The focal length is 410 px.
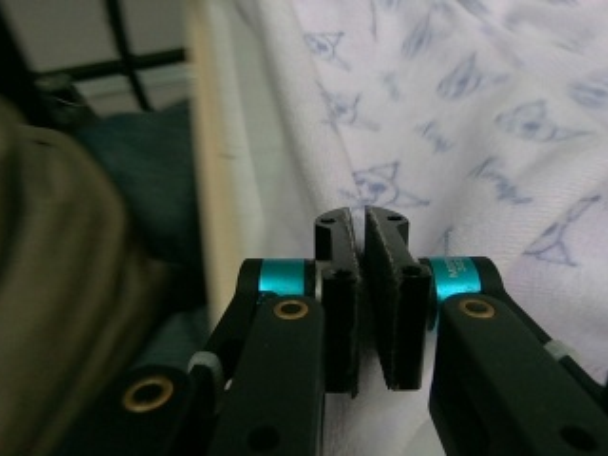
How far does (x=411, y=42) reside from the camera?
0.796 feet

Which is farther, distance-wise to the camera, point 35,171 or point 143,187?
point 143,187

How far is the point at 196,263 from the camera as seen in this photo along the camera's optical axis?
32.9 cm

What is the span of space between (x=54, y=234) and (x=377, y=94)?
7.91 inches

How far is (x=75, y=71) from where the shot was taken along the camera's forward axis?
1.28m

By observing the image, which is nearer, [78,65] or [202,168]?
[202,168]

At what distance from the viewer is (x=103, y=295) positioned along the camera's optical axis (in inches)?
10.04

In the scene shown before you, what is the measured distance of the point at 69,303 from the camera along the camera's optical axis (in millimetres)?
236

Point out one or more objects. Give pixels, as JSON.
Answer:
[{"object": "cloth", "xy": [502, 122]}]

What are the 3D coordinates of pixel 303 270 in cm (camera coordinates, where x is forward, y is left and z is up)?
(8.8, 0.0, -0.9)

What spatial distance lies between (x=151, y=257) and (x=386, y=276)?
0.860ft

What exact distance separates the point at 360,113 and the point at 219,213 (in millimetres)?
91

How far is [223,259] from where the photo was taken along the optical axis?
184 millimetres

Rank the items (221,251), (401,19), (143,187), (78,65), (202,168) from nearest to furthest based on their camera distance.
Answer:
(221,251), (202,168), (401,19), (143,187), (78,65)

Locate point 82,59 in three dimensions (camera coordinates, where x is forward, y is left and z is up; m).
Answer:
(1.315, 0.699, 0.532)

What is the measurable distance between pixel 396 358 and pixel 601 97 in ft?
0.70

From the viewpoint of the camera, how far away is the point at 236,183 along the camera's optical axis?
0.21m

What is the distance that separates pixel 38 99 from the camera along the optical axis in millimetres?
437
